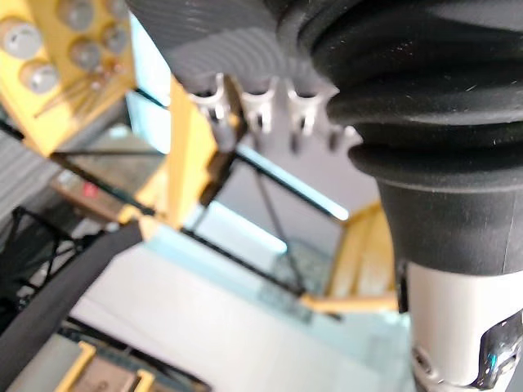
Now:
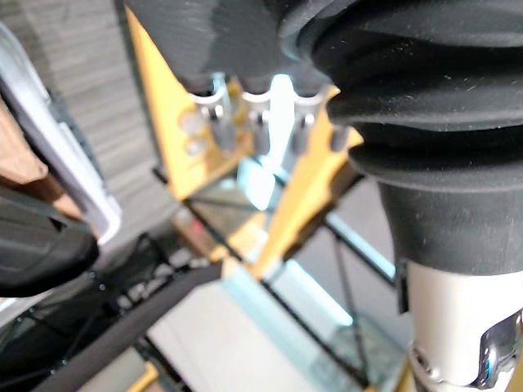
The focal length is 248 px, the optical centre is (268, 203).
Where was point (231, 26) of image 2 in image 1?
moved
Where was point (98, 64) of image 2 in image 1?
out of view
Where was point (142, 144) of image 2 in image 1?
out of view
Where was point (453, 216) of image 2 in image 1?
on the gripper
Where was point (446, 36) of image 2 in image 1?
on the gripper
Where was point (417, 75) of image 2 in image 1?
on the gripper
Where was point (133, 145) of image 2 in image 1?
out of view
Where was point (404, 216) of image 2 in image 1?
on the gripper
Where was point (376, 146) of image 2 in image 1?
on the gripper
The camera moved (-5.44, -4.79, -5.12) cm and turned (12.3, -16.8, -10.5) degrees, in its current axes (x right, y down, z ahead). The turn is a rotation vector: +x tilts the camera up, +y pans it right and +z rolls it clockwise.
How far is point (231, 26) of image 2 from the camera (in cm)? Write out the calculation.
In image 1: it moved, so can't triangulate
Depth ≈ 7.2 cm
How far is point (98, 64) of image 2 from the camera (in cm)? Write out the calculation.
In image 1: out of view, so can't triangulate
Depth ≈ 68.7 cm
